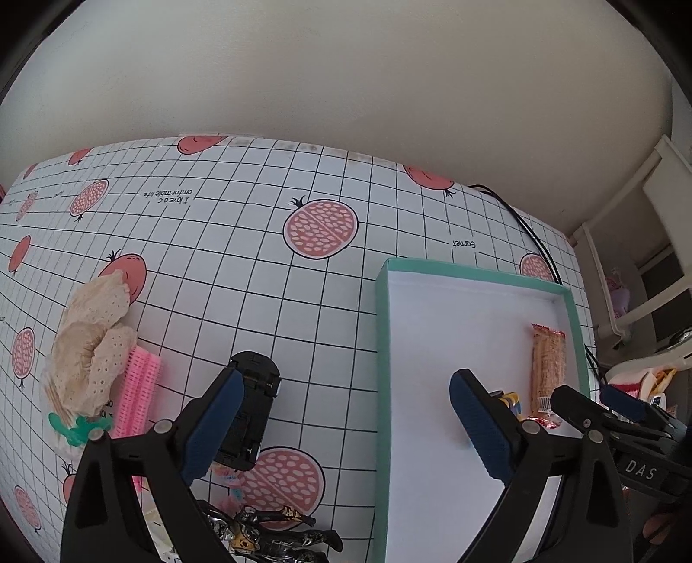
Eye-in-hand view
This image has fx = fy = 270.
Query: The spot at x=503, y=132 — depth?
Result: about 10.7 inches
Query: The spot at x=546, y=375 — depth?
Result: about 7.1 inches
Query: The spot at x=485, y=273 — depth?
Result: about 8.1 inches
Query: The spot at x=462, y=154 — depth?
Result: about 12.7 inches
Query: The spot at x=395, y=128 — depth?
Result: about 12.3 inches
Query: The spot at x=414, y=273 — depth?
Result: about 8.1 inches
